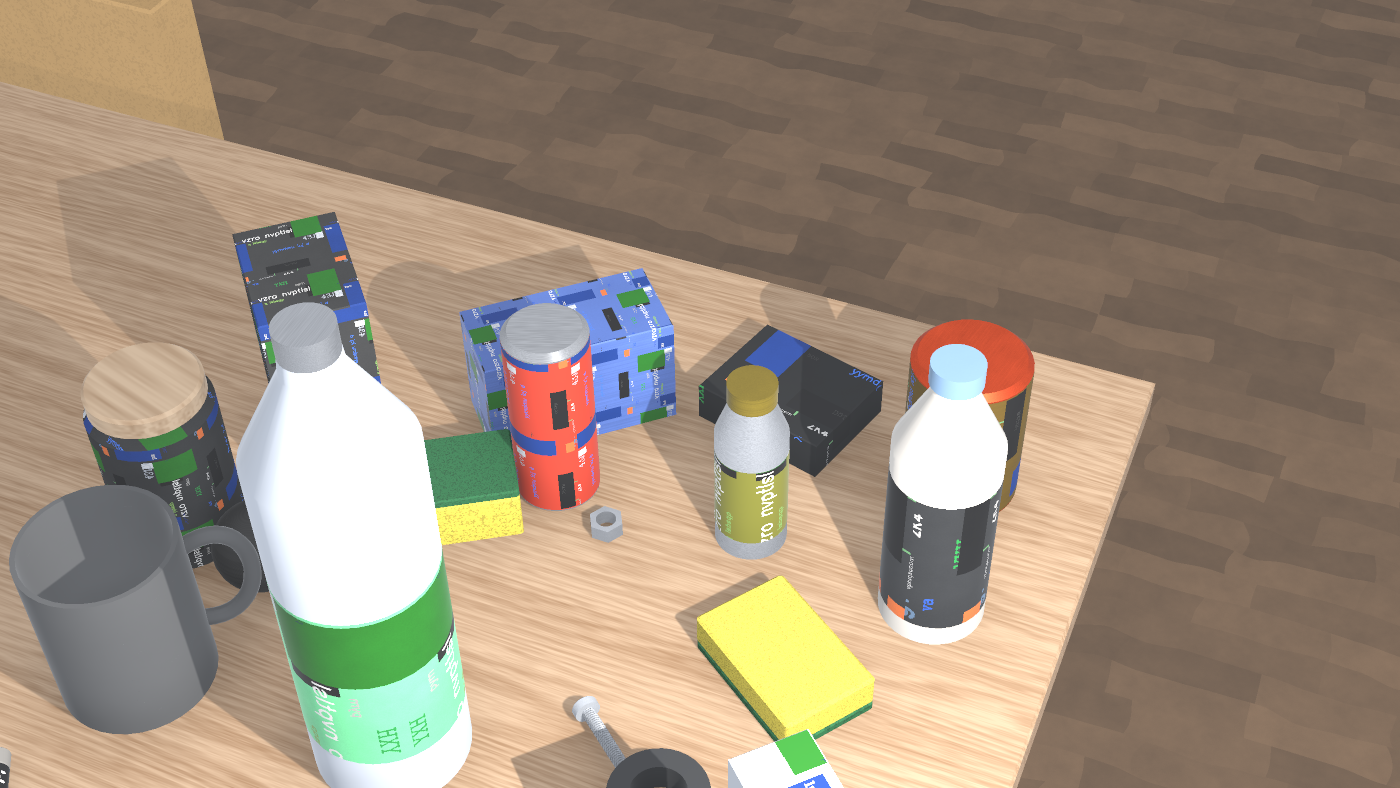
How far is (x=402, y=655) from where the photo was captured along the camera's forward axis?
2.971 ft

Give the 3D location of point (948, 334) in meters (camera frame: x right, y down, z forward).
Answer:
(0.150, -0.036, 1.093)

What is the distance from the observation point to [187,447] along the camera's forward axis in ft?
3.421

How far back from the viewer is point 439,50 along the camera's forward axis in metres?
3.159

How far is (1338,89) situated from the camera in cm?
303.7

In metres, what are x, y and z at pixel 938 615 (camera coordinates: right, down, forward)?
(0.137, 0.128, 1.042)

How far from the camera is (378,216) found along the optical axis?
1.362m

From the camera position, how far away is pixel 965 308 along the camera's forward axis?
104.09 inches

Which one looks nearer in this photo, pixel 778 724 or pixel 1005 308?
pixel 778 724

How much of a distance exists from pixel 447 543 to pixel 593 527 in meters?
0.091

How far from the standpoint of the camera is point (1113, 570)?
2277mm

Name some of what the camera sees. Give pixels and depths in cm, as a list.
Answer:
- box [806,395]: 117.3 cm
- jar [162,433]: 103.0 cm

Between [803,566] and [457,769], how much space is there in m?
0.246

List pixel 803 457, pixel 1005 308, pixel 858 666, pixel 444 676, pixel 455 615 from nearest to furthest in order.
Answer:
pixel 444 676 → pixel 858 666 → pixel 455 615 → pixel 803 457 → pixel 1005 308

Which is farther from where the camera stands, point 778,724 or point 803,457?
point 803,457

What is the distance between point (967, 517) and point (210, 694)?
44.4 centimetres

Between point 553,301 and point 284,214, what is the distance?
30.6 cm

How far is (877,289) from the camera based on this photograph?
2.678 meters
